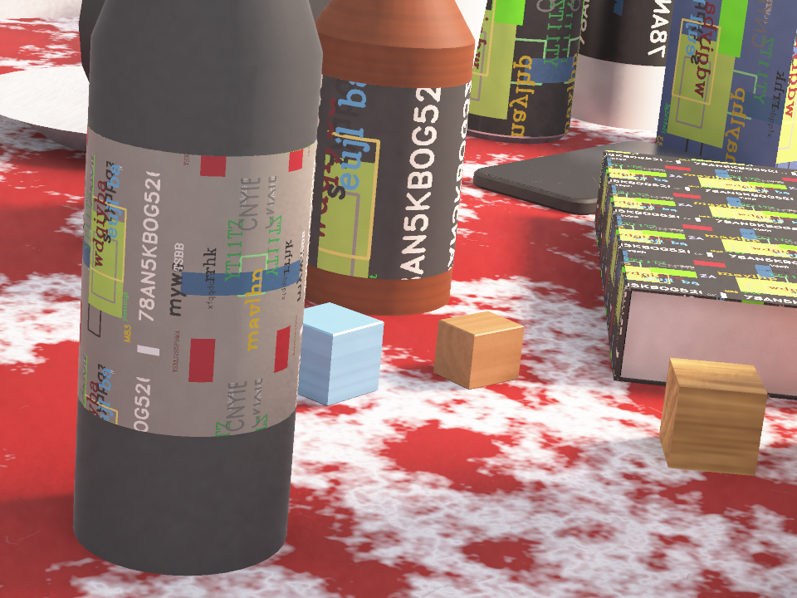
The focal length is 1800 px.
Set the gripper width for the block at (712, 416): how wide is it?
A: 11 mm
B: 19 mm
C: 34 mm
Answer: C
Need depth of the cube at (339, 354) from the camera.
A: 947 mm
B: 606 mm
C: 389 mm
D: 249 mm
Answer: B
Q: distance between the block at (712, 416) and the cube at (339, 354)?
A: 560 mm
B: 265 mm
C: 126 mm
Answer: C
